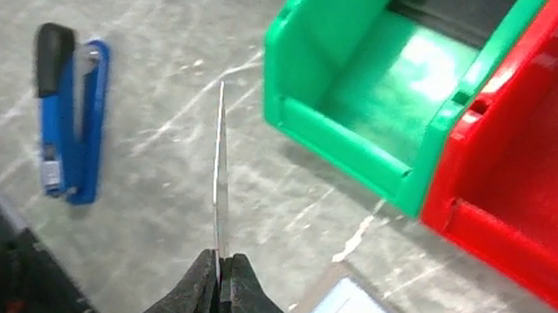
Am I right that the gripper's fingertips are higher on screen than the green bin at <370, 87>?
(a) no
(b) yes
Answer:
a
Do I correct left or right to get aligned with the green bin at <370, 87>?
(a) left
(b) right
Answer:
b
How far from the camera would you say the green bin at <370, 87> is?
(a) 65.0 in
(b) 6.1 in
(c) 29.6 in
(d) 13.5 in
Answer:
d
